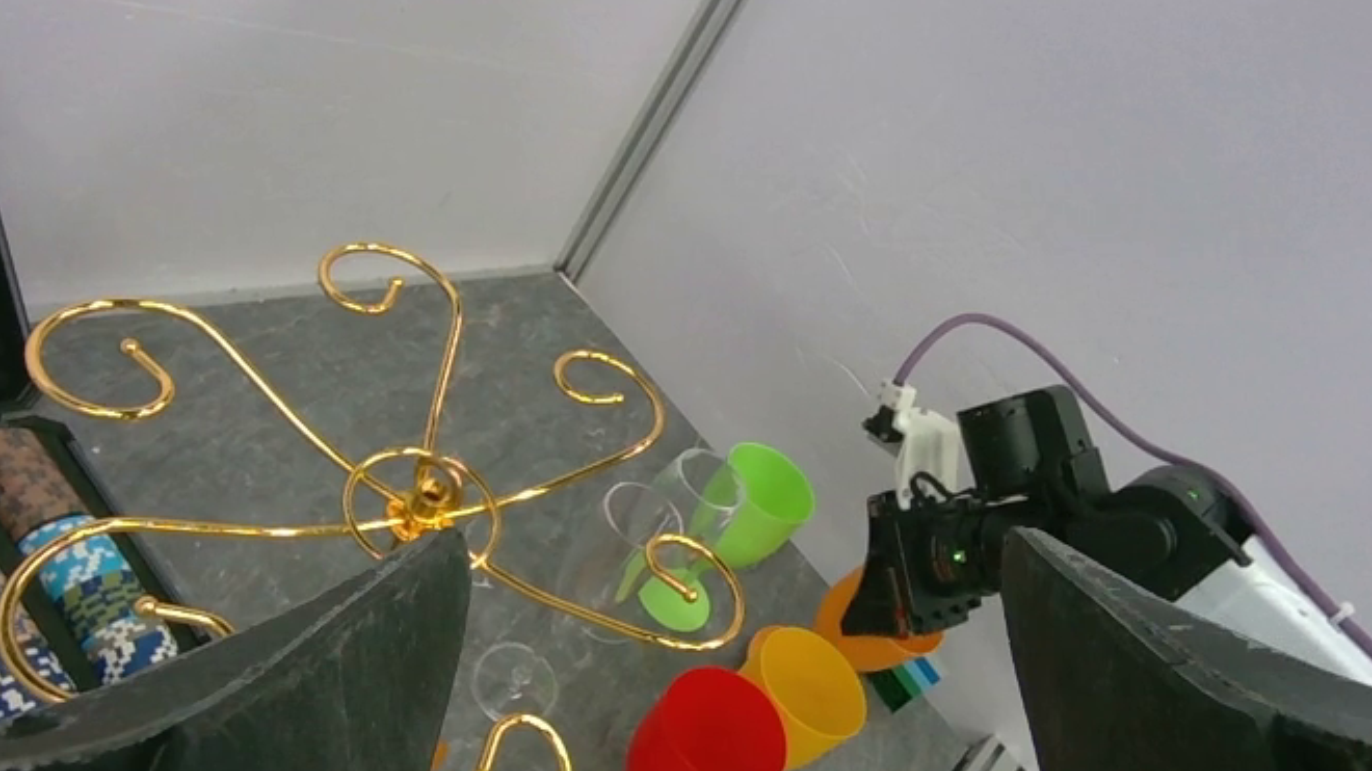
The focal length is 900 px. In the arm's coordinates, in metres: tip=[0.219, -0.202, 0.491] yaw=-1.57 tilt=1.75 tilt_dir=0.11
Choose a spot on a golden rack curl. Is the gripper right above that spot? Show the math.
Golden rack curl: at (435, 493)
Going straight down, the gripper lands: below the image
Error right in the image ~ -0.040 m
Error up in the image ~ 0.135 m
Image right, in the arm's axes = (cos(yaw), sin(yaw)) = (cos(-1.57), sin(-1.57)) = (0.001, -1.000)
Image up, in the arm's axes = (-sin(yaw), cos(yaw)) = (1.000, 0.001)
Move = error right * image right + error up * image up = -0.040 * (0.001, -1.000) + 0.135 * (1.000, 0.001) = (0.135, 0.040) m
New position = tip + move = (0.219, -0.202) + (0.135, 0.040) = (0.354, -0.162) m
Distance to move = sqrt(0.135**2 + 0.040**2) = 0.141 m
Lined up (within 0.02 m)? 0.141 >= 0.02, so no
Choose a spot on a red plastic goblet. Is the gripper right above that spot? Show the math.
Red plastic goblet: at (709, 738)
Going straight down, the gripper lands: below the image
Error right in the image ~ 0.180 m
Error up in the image ~ 0.219 m
Image right, in the arm's axes = (cos(yaw), sin(yaw)) = (cos(-1.57), sin(-1.57)) = (0.001, -1.000)
Image up, in the arm's axes = (-sin(yaw), cos(yaw)) = (1.000, 0.001)
Move = error right * image right + error up * image up = 0.180 * (0.001, -1.000) + 0.219 * (1.000, 0.001) = (0.219, -0.180) m
New position = tip + move = (0.219, -0.202) + (0.219, -0.180) = (0.438, -0.382) m
Distance to move = sqrt(0.219**2 + (-0.180)**2) = 0.283 m
Lined up (within 0.02 m)? 0.283 >= 0.02, so no
